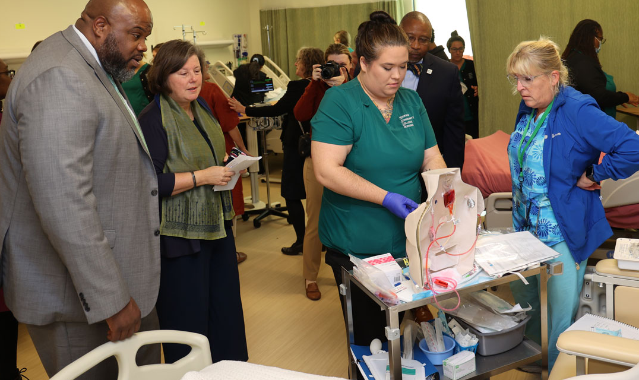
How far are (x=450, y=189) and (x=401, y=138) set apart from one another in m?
0.32

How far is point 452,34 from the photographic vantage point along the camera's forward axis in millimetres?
5402

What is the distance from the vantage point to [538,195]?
2.08 meters

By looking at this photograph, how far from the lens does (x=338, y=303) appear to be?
3329mm

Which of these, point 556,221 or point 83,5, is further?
point 83,5

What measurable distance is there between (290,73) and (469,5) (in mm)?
4044

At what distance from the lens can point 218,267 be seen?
228cm

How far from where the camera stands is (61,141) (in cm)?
133

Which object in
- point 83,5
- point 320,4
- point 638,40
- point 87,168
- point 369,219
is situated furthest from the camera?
point 320,4

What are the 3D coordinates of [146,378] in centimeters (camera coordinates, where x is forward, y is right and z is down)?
(143, -44, 48)

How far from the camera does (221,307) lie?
232 cm

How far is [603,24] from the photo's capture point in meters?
4.53

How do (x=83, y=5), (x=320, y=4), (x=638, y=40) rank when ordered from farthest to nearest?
(x=320, y=4) → (x=83, y=5) → (x=638, y=40)

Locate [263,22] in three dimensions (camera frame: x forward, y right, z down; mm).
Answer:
(8150, -809, -2434)

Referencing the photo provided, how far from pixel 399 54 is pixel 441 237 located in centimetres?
62

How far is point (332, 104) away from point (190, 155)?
56cm

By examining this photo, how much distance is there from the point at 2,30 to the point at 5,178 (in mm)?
4207

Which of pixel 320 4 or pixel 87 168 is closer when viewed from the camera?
pixel 87 168

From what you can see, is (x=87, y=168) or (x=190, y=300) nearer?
(x=87, y=168)

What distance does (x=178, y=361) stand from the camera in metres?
1.45

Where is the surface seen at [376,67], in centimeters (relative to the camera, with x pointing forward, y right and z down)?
(187, 19, -41)

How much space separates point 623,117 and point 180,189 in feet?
14.6

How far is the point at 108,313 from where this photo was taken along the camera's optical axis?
142 cm
